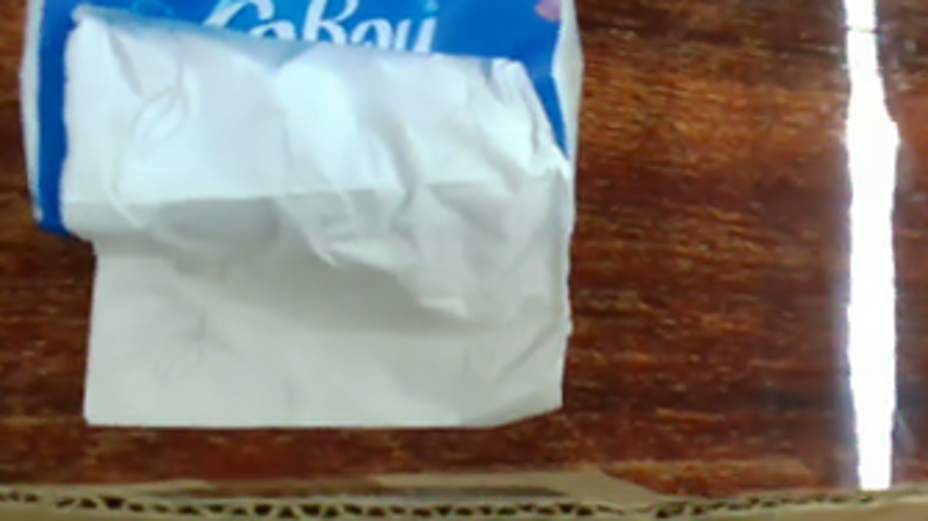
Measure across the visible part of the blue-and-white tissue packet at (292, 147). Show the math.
True size ≈ 13.9 cm
Edge pixels: (25, 135), (573, 160)
Size in the image = √((573 − 25)² + (160 − 135)²) = 549 px
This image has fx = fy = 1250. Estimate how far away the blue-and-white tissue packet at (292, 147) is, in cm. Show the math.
Depth = focal length × true size / size in the image = 1250 × 13.9 / 549 = 31.6 cm
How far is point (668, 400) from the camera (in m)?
0.413
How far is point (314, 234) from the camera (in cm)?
32.9
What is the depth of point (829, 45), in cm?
44.4
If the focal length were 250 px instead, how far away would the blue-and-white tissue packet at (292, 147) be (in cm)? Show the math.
Depth = focal length × true size / size in the image = 250 × 13.9 / 549 = 6.3 cm
